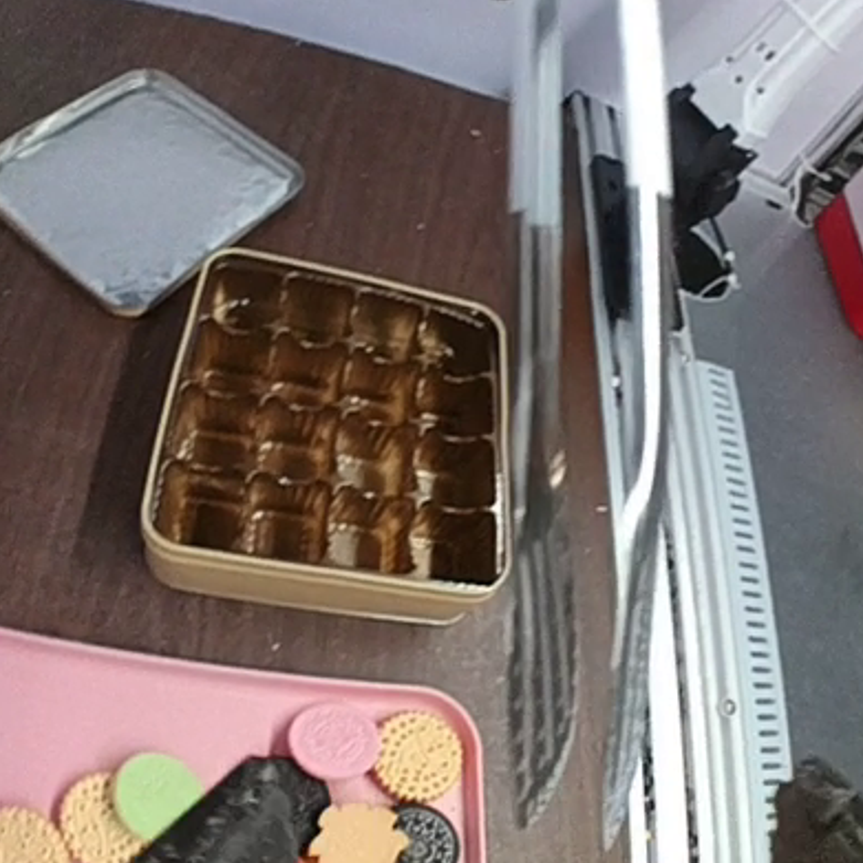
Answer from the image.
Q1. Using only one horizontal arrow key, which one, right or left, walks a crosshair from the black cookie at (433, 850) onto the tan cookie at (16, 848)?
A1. Left.

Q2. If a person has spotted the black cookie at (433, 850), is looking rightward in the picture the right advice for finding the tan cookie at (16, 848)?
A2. No.

